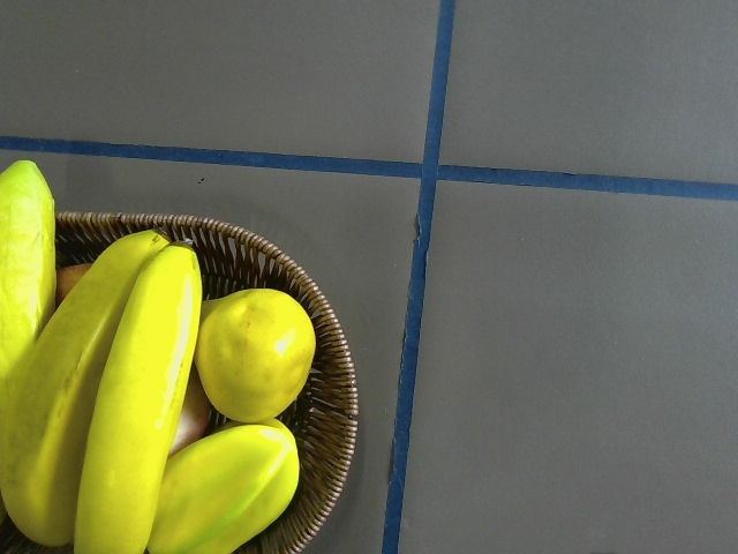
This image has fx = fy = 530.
**Question:** Looking at this photo, is the stubby yellow fruit at (255, 352) farther from the camera than the spot at pixel (593, 36)? True or false?
**Answer:** false

**Question:** Say the depth of the spot at pixel (72, 305). A rough figure will do.
**Answer:** 0.29 metres

**Question:** How far is the stubby yellow fruit at (255, 352) from the spot at pixel (198, 75)? A rough figure will do.
**Answer:** 0.22 metres

**Question:** If I'm looking through this camera, how far away is the spot at pixel (504, 275)? A rough figure will do.
**Answer:** 0.34 metres

**Question:** In this picture, how far from the camera is the spot at pixel (198, 75)? A rough figure will do.
**Answer:** 0.38 metres

**Question:** Find the depth of the spot at pixel (507, 229). A rough figure will do.
**Answer:** 0.34 metres

